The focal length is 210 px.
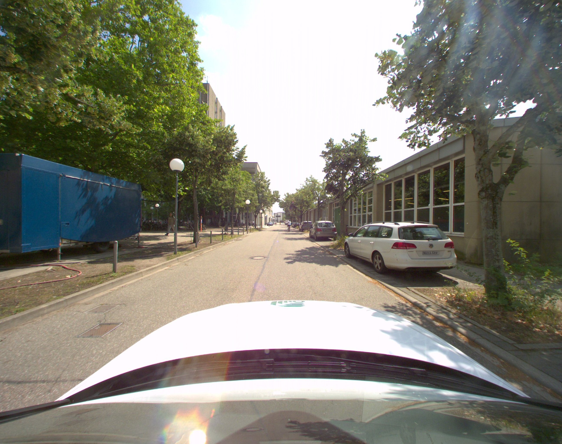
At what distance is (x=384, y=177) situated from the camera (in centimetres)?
1212

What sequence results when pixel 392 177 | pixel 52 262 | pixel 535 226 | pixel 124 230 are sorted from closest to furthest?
pixel 52 262 → pixel 535 226 → pixel 124 230 → pixel 392 177

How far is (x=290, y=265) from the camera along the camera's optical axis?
7263 mm

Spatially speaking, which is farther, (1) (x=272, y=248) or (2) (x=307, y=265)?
(1) (x=272, y=248)

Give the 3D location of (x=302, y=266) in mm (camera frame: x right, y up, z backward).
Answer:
(586, -1512, -7117)

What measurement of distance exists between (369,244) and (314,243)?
27.3 ft

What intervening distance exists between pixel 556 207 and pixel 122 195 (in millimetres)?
16155

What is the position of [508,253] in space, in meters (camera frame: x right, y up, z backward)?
(7.45, -1.07, -6.99)

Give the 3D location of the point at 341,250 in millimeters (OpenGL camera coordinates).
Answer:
(2864, -1521, -10727)

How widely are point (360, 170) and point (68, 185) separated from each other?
12.3 metres

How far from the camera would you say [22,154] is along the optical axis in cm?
557

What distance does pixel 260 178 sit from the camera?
3896 centimetres

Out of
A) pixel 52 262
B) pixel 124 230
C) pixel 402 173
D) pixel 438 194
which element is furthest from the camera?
pixel 438 194

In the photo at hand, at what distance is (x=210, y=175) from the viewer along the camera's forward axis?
13.9 meters

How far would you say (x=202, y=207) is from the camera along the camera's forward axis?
48143 mm

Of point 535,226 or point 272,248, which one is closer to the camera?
point 535,226

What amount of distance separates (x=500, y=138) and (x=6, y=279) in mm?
10147

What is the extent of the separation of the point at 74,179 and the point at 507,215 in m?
14.4

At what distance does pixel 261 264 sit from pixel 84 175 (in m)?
6.82

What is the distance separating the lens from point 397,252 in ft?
17.6

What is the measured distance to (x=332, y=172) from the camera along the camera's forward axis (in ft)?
44.5

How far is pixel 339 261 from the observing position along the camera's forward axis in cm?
787

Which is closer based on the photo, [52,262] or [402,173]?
[52,262]
